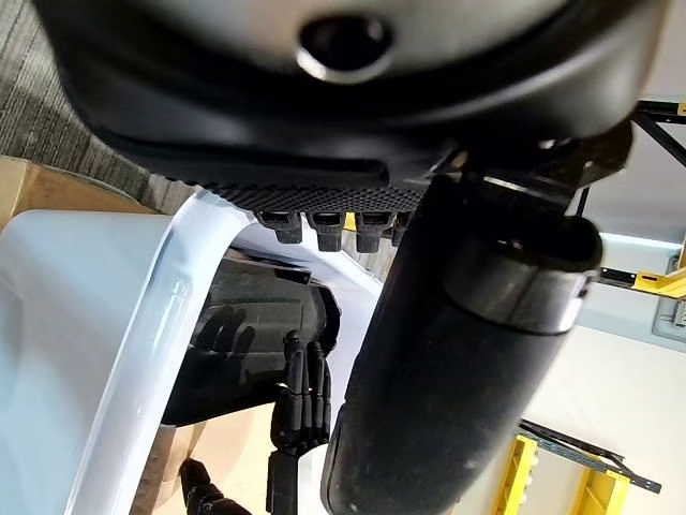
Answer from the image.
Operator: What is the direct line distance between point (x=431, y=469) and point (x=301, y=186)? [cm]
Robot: 7 cm
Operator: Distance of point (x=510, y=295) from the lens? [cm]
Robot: 5 cm
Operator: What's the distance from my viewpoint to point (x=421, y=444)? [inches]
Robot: 3 in
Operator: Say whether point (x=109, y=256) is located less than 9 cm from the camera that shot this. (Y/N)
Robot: N
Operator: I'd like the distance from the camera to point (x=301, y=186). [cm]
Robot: 7 cm
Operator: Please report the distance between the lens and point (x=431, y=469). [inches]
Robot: 3 in
